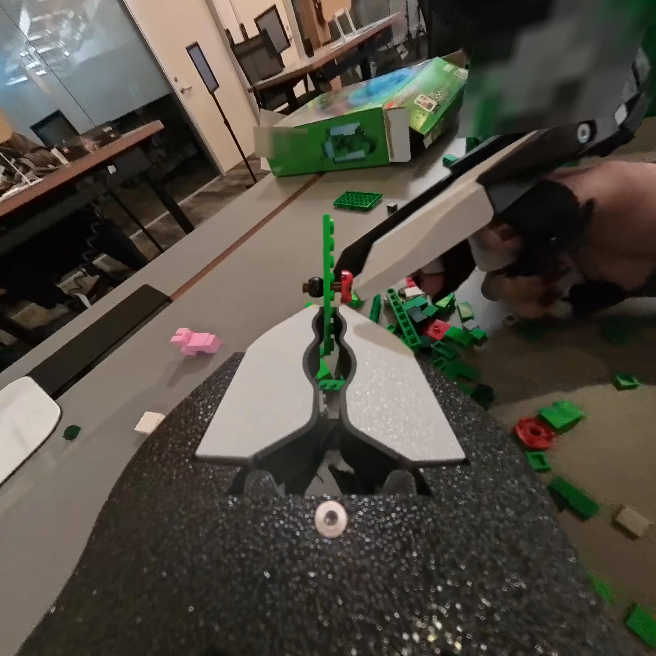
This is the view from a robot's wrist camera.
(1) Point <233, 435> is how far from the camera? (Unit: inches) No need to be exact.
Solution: Around 3 inches
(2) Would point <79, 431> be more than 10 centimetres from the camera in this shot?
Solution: Yes
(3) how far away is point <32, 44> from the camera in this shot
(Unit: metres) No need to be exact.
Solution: Around 2.31 metres
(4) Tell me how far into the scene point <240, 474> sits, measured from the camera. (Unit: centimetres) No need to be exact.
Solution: Around 6 centimetres
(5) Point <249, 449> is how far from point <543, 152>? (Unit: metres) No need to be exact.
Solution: Around 0.13 metres
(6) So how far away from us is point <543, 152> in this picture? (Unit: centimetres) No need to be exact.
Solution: Around 9 centimetres
